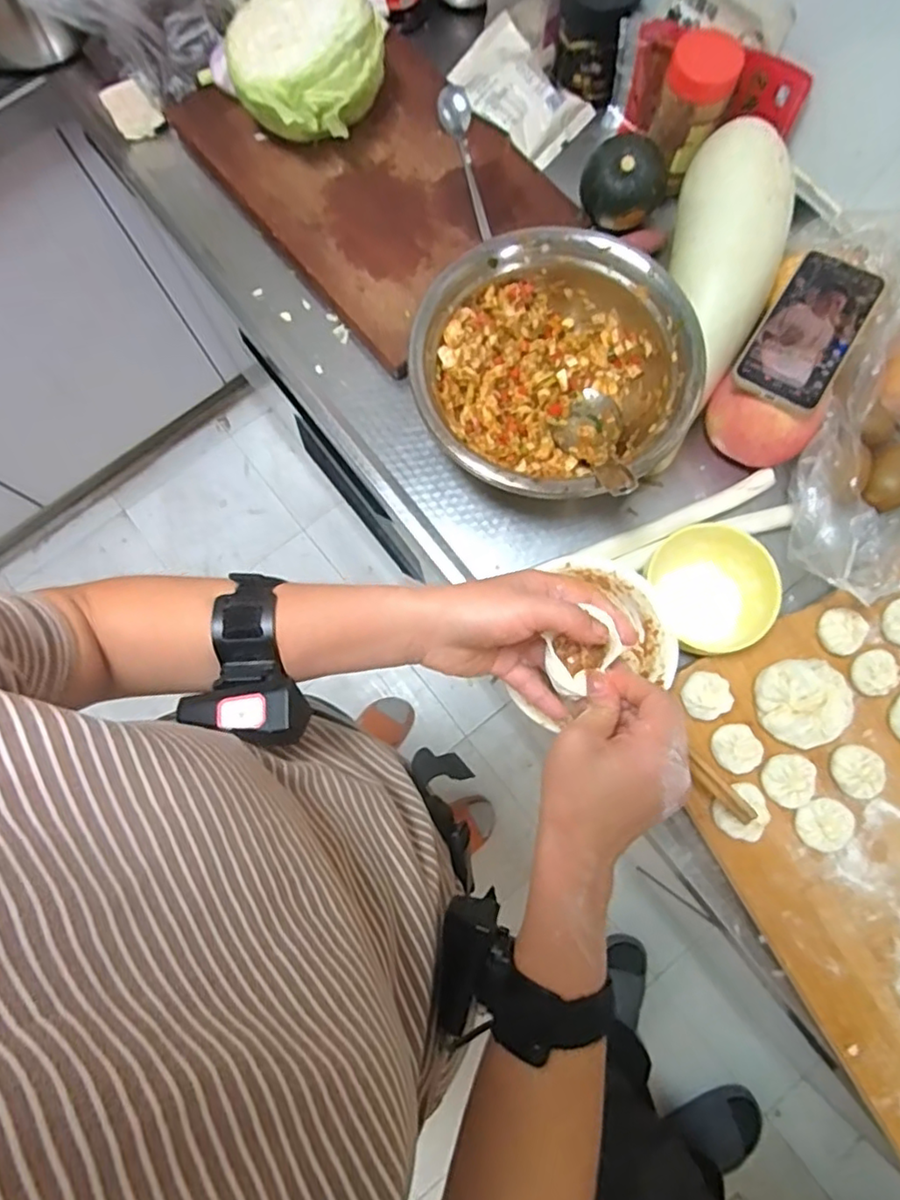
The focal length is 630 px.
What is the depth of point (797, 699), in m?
0.510
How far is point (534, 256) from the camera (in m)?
0.539
